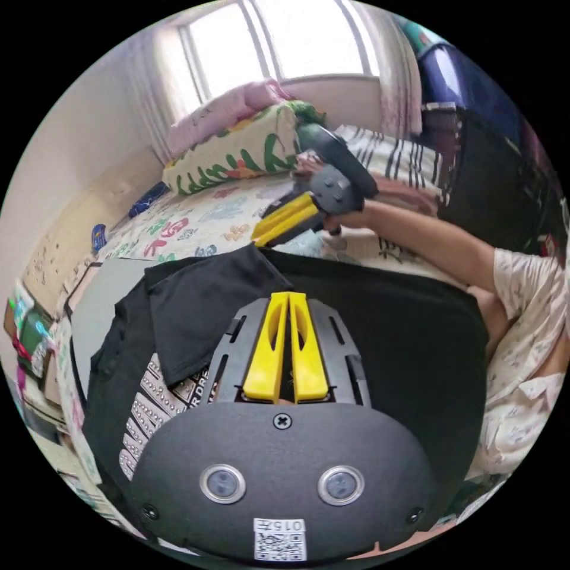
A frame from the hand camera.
| pixel 231,175 camera distance | 128.3 centimeters. |
| distance from pixel 173,187 to pixel 376,173 | 220.1 centimeters. |
| pixel 173,187 vs pixel 278,183 closest | Pixel 278,183. |
